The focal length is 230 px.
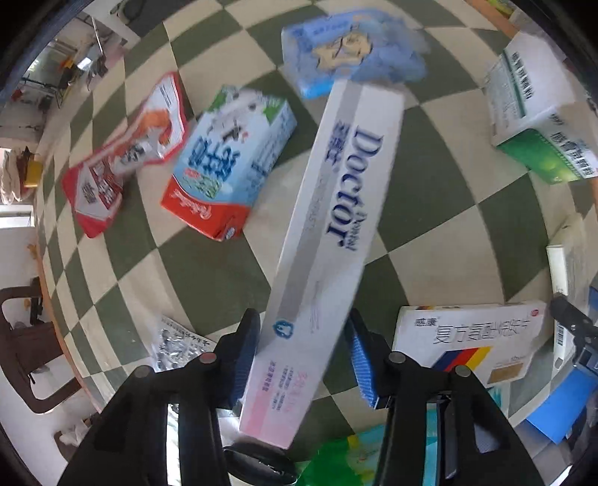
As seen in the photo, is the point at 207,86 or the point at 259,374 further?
the point at 207,86

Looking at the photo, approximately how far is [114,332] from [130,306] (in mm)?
80

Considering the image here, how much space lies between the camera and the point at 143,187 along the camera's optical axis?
0.229 m

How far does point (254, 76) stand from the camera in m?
0.209

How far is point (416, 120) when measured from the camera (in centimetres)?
18.5

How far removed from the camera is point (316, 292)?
3.42 inches

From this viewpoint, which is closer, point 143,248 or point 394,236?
point 394,236

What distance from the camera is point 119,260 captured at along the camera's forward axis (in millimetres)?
242

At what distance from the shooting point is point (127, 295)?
24.3cm

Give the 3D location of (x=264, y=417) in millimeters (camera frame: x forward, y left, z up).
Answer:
(93, 18, -83)

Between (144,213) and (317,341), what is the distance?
0.260 m

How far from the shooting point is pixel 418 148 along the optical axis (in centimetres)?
18.7

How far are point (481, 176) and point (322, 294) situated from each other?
226 millimetres

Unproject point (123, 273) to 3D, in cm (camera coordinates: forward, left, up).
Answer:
(24.2, 24.1, -2.7)

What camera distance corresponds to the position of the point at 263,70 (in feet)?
0.678

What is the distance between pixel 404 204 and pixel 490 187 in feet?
0.367
